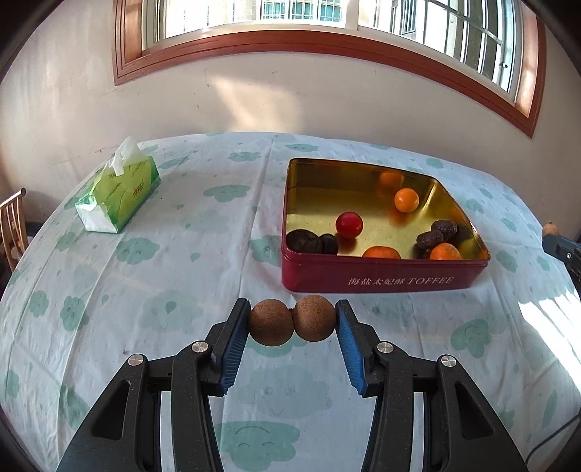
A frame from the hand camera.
Query: how far the tissue pack at (x=118, y=194) from the tablecloth at (x=203, y=254)
a. 165mm b. 794mm c. 362mm
Result: a
Query: how far the red toffee tin at (x=381, y=279) from the red fruit at (x=349, y=224)
a. 76mm b. 111mm c. 52mm
Result: a
Query: Let's figure out how wide the red fruit at (x=349, y=224) is.
a. 15mm b. 31mm
Result: b
